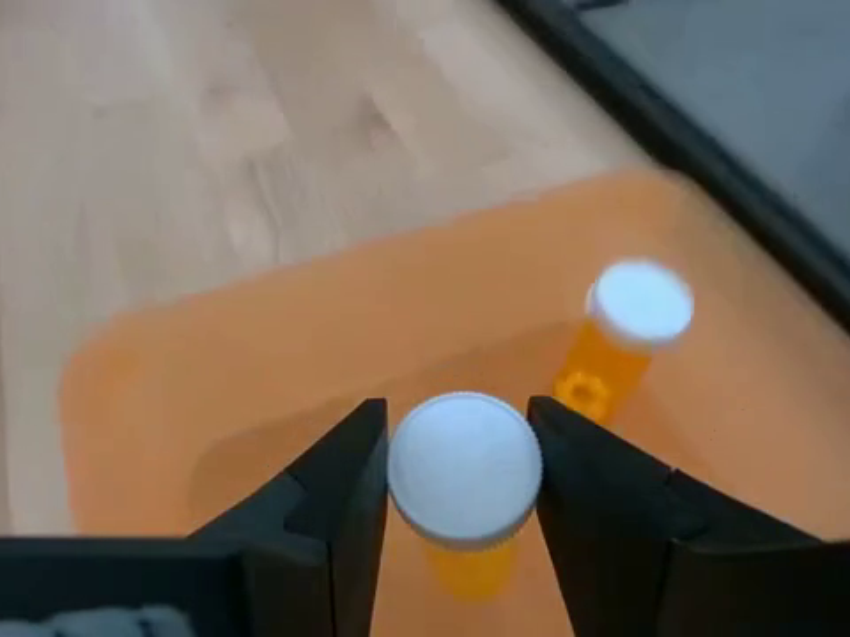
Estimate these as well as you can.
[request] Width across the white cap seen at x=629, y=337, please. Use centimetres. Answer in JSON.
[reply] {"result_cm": 2.6}
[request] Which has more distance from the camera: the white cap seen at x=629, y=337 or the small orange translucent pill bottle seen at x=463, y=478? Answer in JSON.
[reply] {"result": "white cap"}
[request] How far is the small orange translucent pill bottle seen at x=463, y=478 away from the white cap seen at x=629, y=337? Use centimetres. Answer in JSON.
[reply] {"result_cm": 7.8}
